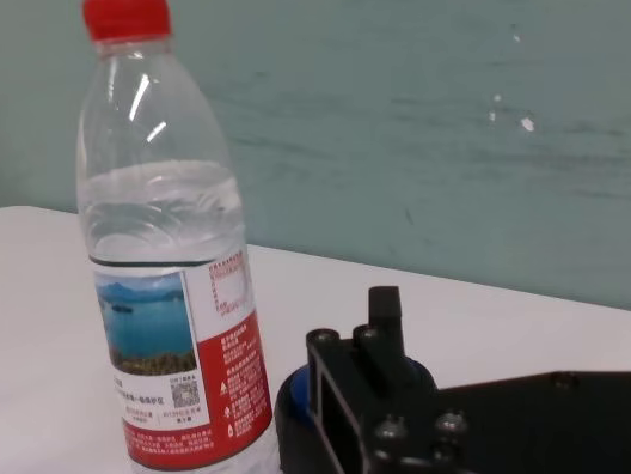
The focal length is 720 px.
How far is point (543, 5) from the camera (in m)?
0.47
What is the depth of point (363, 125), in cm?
58.5
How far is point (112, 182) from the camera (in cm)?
27.6
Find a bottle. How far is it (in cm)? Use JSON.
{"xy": [157, 189], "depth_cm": 27.7}
